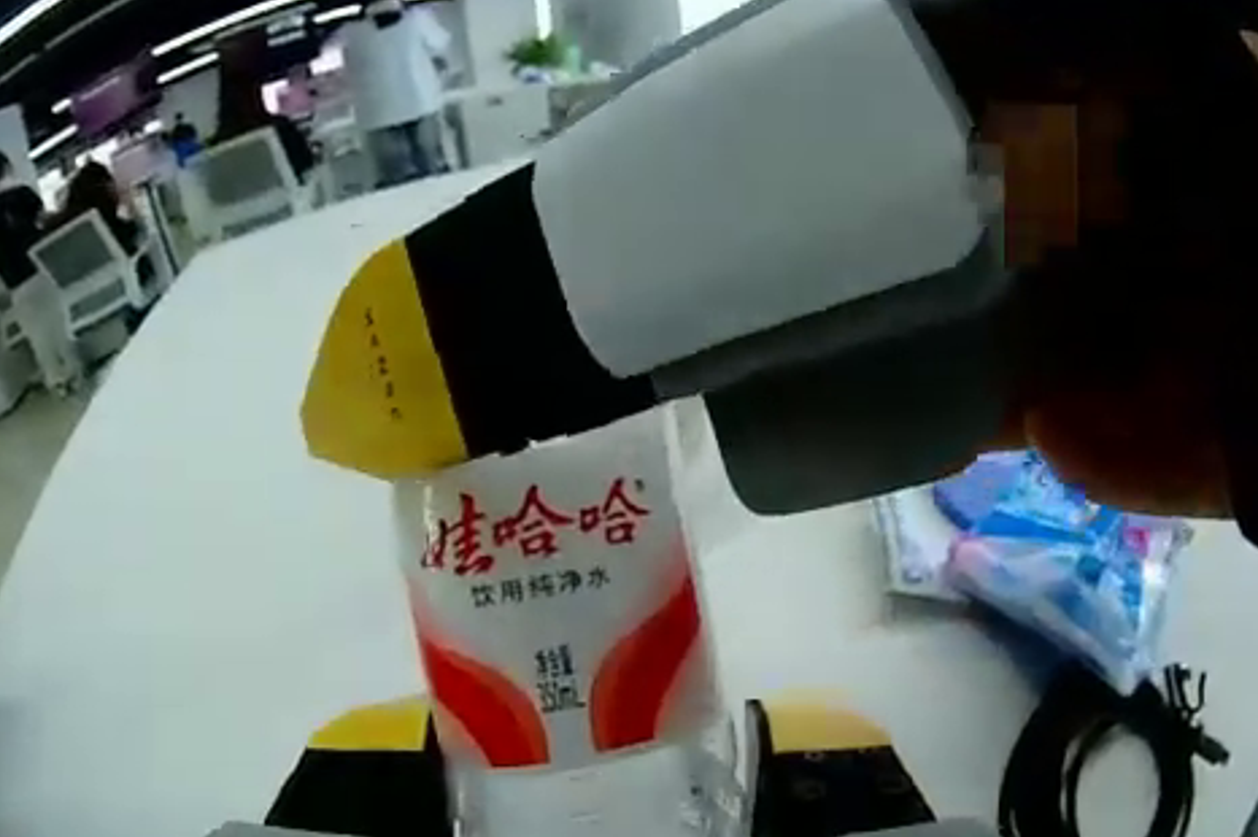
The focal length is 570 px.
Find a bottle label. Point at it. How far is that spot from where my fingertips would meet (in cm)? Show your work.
Where the fingertips would meet: at (567, 675), depth: about 12.4 cm
Bottle label: at (543, 554), depth: about 6.9 cm
Forward = object depth - fingertip depth = 6.9 - 12.4 = -5.5 cm
Right of the fingertips: about -0.2 cm
Down from the fingertips: about -3.8 cm
Straight-line distance = sqrt(forward^2 + right^2 + down^2) = sqrt((-5.5)^2 + (-0.2)^2 + (-3.8)^2) = 6.7 cm
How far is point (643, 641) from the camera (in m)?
0.071
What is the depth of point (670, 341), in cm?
4.5
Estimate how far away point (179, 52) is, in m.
3.264
